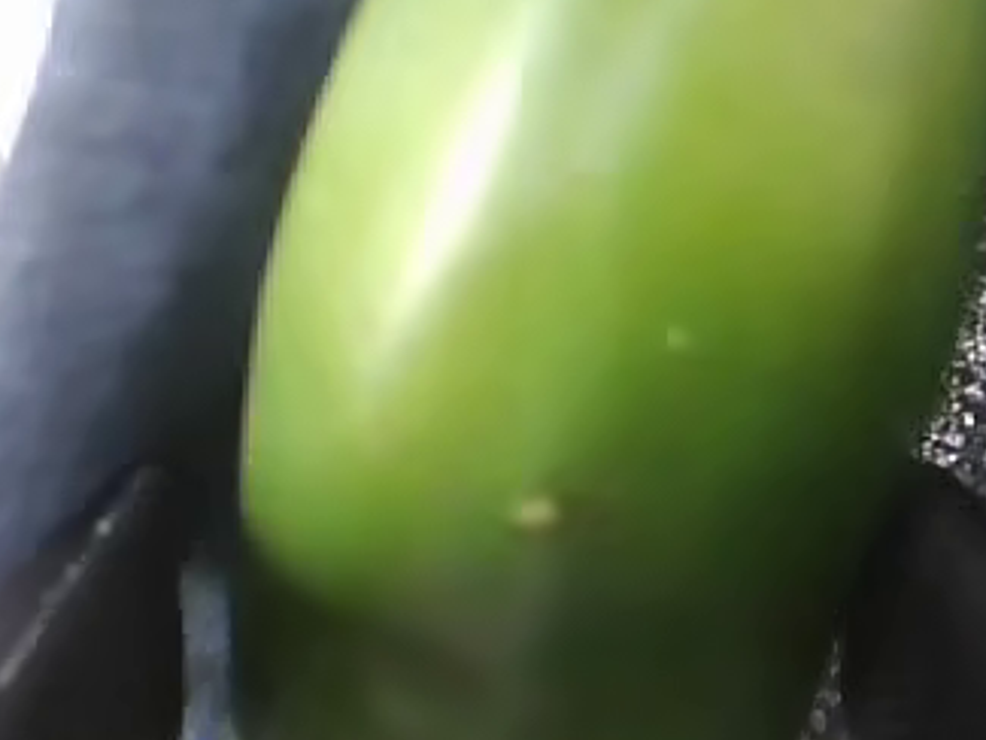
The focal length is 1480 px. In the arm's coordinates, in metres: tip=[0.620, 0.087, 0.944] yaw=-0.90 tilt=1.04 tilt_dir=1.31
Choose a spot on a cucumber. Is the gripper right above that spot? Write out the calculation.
Cucumber: pixel (620, 274)
Spot straight below the gripper: (514, 575)
Gap right in the image ≈ 0.033 m
Gap up in the image ≈ 0.011 m
Image right, in the arm's axes = (cos(yaw), sin(yaw)) = (cos(-0.90), sin(-0.90)) = (0.622, -0.783)
Image up, in the arm's axes = (-sin(yaw), cos(yaw)) = (0.783, 0.622)
Move = gap right × image right + gap up × image up = 0.033 × (0.622, -0.783) + 0.011 × (0.783, 0.622) = (0.029, -0.019) m
Target = tip + move = (0.620, 0.087) + (0.029, -0.019) = (0.649, 0.068) m
Distance to move = √(0.029² + (-0.019)²) = 0.035 m
Lined up (within 0.02 m)? 0.035 ≥ 0.02, so no
